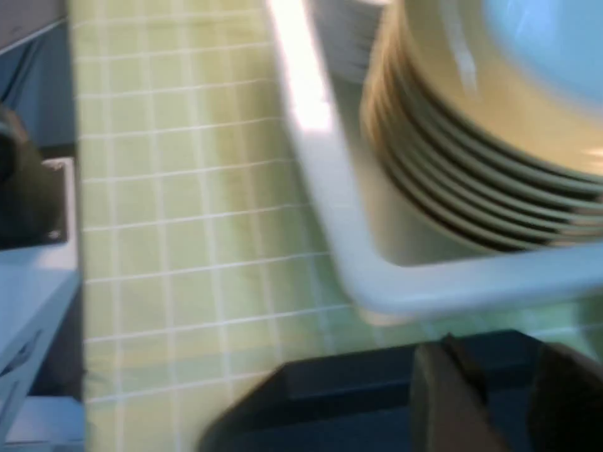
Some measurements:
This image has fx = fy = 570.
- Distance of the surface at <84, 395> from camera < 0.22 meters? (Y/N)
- N
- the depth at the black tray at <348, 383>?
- 0.389 meters or so.
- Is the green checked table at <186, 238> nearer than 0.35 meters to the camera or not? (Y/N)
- N
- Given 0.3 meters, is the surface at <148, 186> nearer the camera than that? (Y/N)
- N
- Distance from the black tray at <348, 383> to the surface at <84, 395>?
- Straight line: 0.191 meters.
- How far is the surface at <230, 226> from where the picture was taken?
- Roughly 0.478 meters.
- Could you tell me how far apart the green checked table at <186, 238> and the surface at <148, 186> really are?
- I get 0.064 meters.
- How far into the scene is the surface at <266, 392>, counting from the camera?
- It's roughly 0.387 meters from the lens.
